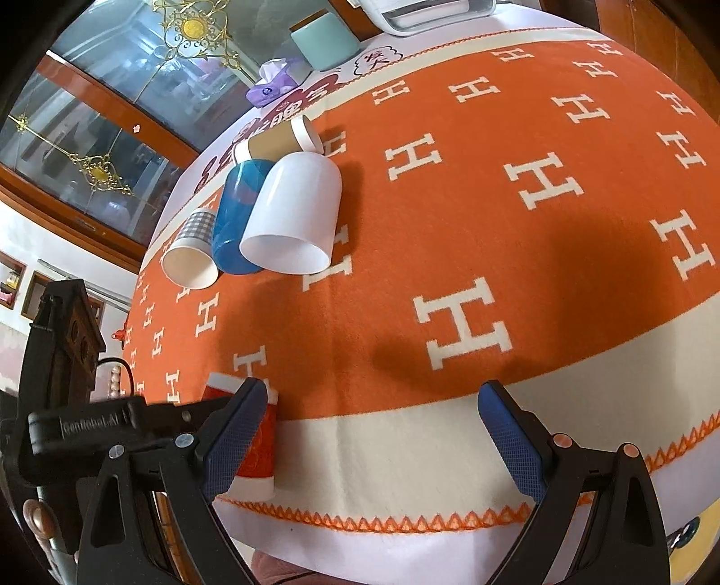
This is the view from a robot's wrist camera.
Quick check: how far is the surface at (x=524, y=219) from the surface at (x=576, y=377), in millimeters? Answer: about 100 millimeters
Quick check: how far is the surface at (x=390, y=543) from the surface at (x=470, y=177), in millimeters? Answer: about 252 millimeters
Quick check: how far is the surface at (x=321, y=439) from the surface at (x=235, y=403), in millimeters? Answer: about 94 millimeters
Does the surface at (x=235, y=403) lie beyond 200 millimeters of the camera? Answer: no
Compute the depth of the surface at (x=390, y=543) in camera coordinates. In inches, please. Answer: about 4.8 inches
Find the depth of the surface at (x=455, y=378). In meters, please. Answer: about 0.143 meters
